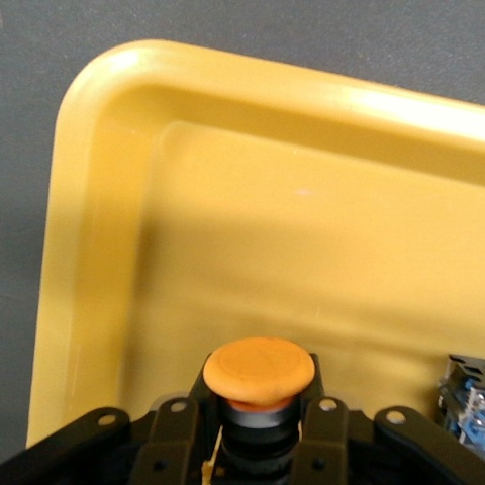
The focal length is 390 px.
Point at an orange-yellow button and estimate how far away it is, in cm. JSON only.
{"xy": [258, 371], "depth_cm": 12.7}
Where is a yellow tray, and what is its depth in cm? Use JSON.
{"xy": [385, 227], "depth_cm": 16.4}
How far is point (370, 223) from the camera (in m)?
0.164
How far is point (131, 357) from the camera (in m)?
0.181
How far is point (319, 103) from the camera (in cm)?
13.5
